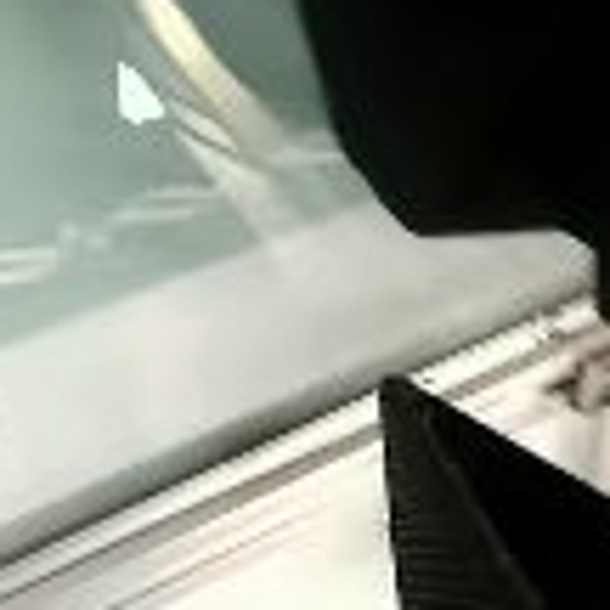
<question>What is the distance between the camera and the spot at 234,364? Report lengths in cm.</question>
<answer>30.1cm.</answer>
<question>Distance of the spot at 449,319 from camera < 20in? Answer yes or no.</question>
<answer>Yes.</answer>
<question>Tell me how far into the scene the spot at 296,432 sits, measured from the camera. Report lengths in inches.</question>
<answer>12.8in.</answer>
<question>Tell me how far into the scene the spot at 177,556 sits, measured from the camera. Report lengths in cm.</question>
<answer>32.7cm.</answer>
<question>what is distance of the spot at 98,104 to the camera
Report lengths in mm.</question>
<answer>240mm.</answer>
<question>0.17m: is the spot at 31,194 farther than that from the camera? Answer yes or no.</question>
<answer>Yes.</answer>
